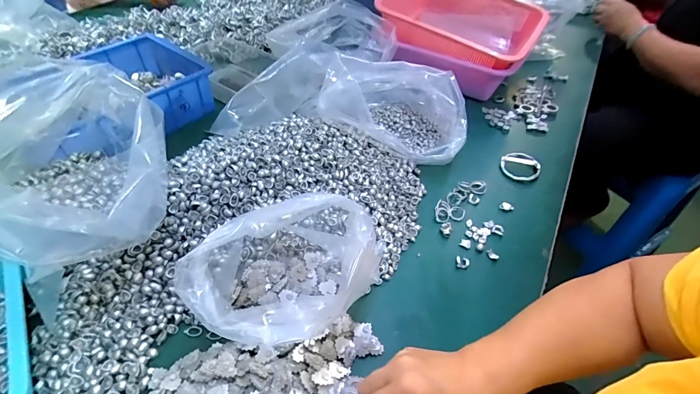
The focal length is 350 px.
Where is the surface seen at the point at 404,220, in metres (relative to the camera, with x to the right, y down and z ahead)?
(0.074, 0.031, 0.478)

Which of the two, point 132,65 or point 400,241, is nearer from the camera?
point 400,241

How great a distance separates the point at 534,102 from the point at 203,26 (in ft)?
2.378

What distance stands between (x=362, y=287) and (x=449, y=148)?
285 mm

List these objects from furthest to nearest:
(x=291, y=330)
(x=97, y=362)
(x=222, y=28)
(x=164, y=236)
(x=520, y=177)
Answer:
(x=222, y=28) → (x=520, y=177) → (x=164, y=236) → (x=97, y=362) → (x=291, y=330)

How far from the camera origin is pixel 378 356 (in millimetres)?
363

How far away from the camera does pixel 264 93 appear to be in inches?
22.08

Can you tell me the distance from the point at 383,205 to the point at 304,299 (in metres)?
0.170

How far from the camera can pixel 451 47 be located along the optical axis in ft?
2.018

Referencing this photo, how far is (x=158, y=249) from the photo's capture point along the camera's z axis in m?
0.395

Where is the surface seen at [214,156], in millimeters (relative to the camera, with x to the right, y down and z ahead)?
(-183, -55, 475)

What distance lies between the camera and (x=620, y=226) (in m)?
1.082

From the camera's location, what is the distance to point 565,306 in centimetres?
32.5

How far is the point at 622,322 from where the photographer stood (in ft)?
1.014

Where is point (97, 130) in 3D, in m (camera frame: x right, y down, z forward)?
(-0.335, -0.088, 0.466)

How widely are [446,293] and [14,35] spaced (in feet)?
3.264

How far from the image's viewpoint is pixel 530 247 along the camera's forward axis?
0.462m

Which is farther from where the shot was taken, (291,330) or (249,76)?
(249,76)

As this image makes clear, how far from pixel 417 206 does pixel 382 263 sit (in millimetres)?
111

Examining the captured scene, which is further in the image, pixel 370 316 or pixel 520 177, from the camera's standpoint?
pixel 520 177

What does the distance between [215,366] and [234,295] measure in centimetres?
6.9

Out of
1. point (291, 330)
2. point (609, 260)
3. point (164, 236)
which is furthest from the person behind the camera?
point (609, 260)

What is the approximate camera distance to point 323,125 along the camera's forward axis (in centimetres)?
53.2
